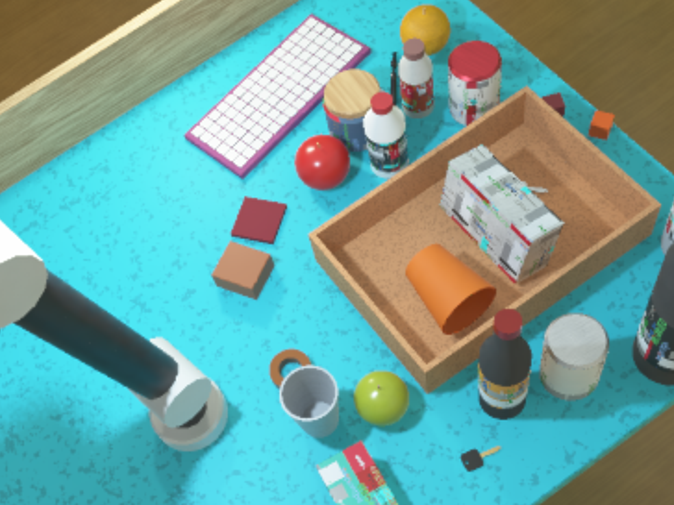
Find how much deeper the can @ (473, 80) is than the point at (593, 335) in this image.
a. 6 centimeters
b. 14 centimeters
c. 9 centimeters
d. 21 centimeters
d
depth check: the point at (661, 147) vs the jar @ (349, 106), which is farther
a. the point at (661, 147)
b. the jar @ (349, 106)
a
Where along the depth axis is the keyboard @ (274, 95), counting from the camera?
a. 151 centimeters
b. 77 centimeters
a
